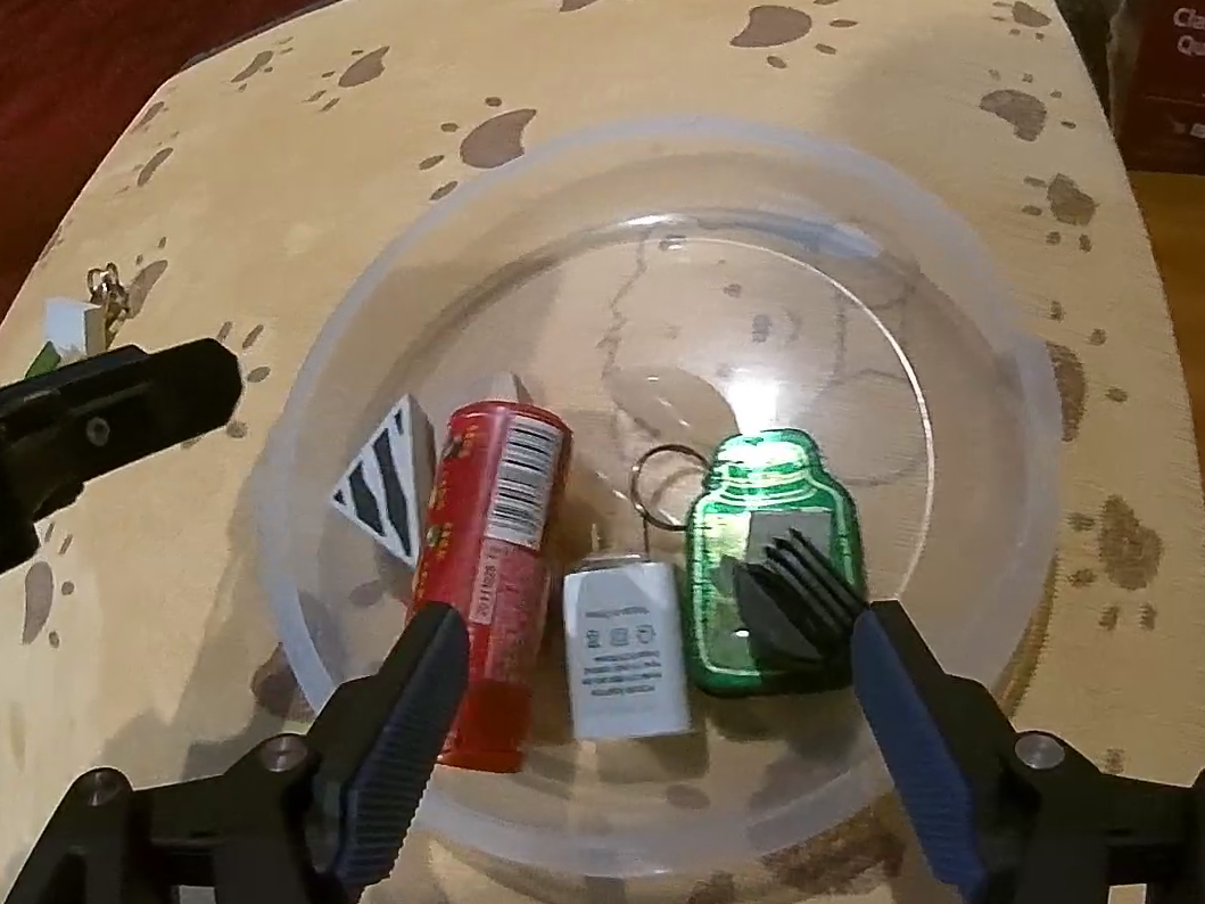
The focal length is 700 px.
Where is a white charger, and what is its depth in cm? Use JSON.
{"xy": [625, 647], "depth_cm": 15.9}
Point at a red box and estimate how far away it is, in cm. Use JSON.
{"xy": [1191, 72], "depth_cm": 85.1}
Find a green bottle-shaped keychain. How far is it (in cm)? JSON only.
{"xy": [765, 527], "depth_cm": 16.4}
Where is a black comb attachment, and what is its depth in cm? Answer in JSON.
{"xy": [799, 607], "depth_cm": 14.6}
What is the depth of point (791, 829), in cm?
12.4
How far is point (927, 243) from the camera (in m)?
0.206
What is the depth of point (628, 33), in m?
0.317
